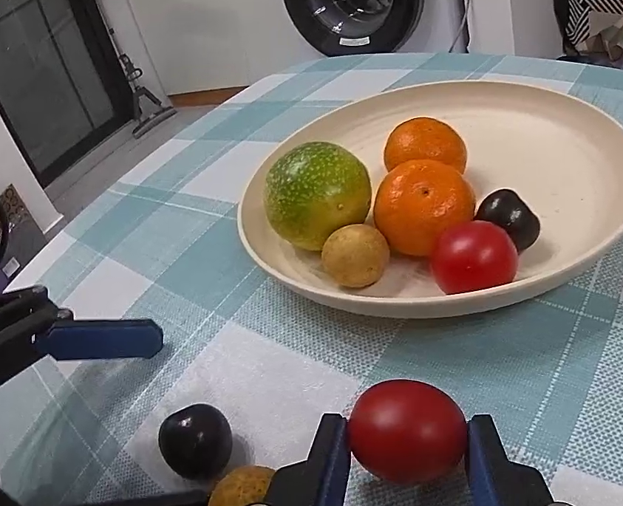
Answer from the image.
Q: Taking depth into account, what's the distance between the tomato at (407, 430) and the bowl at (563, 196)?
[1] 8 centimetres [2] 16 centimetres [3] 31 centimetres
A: 2
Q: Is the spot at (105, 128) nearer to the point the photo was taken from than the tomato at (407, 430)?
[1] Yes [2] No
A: 2
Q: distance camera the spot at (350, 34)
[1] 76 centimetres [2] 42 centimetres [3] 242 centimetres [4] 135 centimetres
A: 4
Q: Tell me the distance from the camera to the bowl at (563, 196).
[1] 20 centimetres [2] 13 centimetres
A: 1
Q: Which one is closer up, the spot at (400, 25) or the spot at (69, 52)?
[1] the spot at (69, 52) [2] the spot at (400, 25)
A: 2
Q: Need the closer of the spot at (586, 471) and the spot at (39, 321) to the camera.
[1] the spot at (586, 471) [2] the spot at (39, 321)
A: 1
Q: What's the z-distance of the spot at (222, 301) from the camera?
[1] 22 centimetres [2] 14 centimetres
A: 1
